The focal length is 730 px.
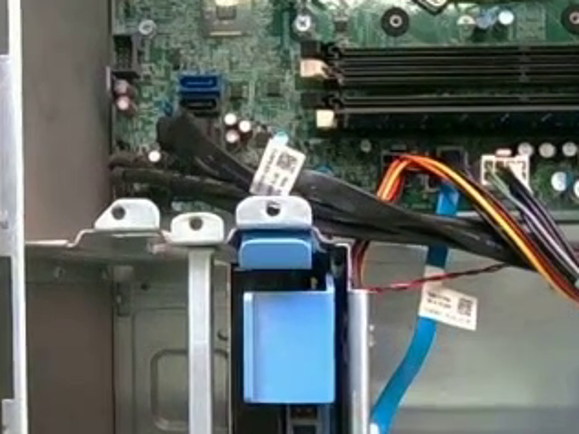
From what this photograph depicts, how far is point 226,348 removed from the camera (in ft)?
0.569

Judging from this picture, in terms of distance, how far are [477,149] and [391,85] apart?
0.143 feet

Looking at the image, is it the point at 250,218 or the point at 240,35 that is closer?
the point at 250,218

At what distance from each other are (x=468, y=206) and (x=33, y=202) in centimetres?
15.3

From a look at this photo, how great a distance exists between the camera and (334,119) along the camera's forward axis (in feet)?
0.963

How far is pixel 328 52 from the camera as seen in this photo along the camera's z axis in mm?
301

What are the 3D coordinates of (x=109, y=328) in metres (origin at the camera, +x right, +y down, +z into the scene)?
(-0.079, 0.049, 0.313)

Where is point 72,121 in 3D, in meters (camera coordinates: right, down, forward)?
(-0.076, -0.033, 0.261)

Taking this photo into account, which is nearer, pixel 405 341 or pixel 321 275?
pixel 321 275

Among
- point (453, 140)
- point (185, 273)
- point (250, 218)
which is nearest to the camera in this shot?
point (250, 218)

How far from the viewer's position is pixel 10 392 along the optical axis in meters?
0.157

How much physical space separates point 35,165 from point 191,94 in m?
0.101

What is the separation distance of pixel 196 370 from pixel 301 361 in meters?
0.025

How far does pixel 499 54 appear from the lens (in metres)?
0.307

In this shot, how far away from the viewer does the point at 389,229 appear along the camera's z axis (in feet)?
0.816

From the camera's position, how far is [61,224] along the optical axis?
242 millimetres

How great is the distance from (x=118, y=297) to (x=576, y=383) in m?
0.208

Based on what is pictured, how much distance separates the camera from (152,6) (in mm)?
320

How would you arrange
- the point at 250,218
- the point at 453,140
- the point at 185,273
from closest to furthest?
the point at 250,218 → the point at 453,140 → the point at 185,273

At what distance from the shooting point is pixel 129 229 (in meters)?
0.172

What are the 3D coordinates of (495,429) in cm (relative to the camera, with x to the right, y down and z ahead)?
(9.2, 9.5, 31.6)

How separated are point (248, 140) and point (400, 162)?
0.219 feet
